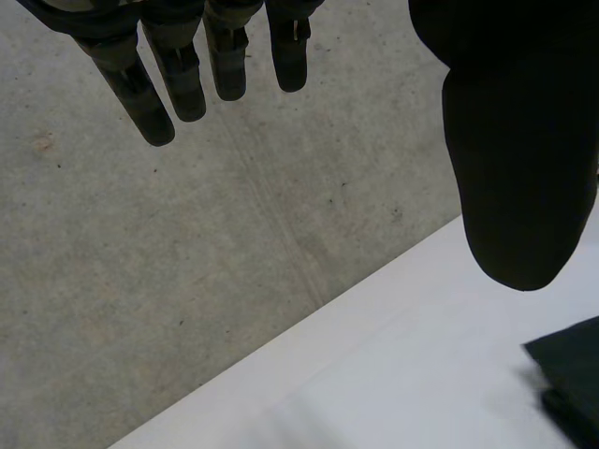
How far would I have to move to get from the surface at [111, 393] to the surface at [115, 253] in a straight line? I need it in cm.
19.7 centimeters

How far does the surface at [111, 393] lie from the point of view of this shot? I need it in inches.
20.2 inches

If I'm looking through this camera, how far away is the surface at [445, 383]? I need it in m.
0.324 meters

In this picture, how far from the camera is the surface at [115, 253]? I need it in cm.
51.5 centimeters

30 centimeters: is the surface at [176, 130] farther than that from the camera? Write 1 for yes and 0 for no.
1

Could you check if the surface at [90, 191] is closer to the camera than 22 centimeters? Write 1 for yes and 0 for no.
0

